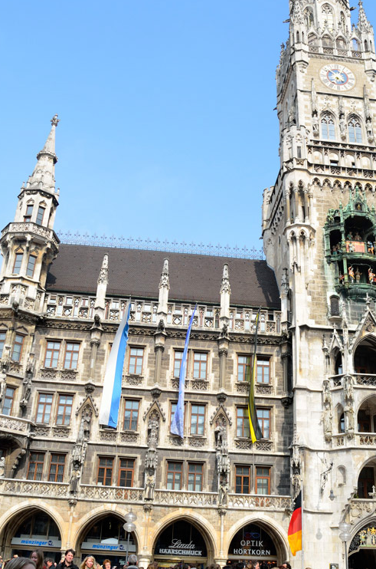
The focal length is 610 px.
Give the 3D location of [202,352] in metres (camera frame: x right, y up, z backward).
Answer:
(0.75, -3.48, -31.20)

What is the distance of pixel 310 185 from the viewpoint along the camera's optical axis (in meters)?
34.5

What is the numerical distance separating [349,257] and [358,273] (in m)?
1.17

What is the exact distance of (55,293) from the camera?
32.0m

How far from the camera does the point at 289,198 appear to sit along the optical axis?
34.1 metres

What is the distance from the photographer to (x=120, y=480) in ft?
92.2

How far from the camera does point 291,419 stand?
98.0 ft

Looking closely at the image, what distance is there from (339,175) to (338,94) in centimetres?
699

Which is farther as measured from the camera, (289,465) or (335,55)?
(335,55)

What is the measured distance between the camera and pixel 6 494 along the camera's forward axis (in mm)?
26118

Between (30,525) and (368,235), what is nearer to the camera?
(30,525)

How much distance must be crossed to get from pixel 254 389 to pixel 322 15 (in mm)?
27925

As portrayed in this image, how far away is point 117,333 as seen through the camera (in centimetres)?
2828

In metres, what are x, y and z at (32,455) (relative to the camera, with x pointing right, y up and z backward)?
(-7.21, -7.94, -28.44)

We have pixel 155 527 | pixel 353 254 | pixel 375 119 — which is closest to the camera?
pixel 155 527

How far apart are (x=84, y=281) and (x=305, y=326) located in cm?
1243

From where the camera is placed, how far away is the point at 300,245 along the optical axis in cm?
3260

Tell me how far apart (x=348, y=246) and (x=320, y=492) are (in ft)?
42.2

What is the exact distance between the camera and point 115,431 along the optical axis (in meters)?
29.0

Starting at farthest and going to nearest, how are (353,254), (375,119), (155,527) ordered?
(375,119)
(353,254)
(155,527)

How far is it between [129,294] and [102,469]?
9.43m

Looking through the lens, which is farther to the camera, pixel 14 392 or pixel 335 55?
pixel 335 55

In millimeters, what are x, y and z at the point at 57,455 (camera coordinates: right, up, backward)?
(-6104, -7951, -28561)
